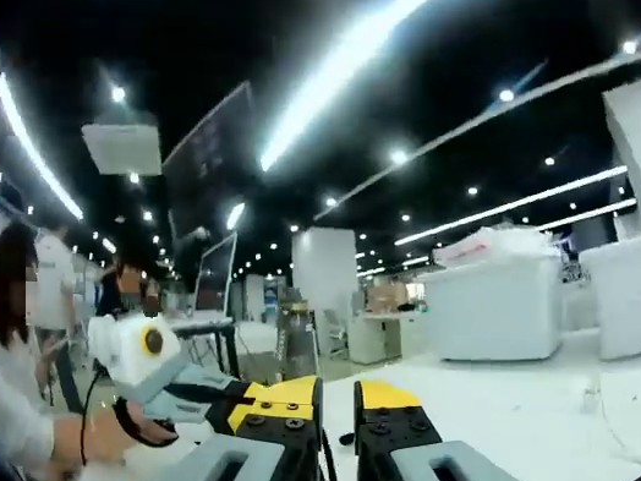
Input: Would the surface at (191, 206) be farther from the viewpoint than the surface at (527, 425)?
Output: yes
Input: Would the surface at (328, 126) be farther from the viewpoint than the surface at (505, 83)?
Output: yes
Input: Would the surface at (348, 230) be farther from the viewpoint than the surface at (352, 33)?
Output: yes
Input: Depth reading at the surface at (416, 118)? (in metres)
Output: 2.67 m
Input: I'd like to know the distance between the surface at (527, 425) and the surface at (416, 118). (in metres)
Output: 3.13 m
Input: Work out how far the surface at (505, 83) is from the surface at (352, 33). (in metres)
Output: 1.68 m
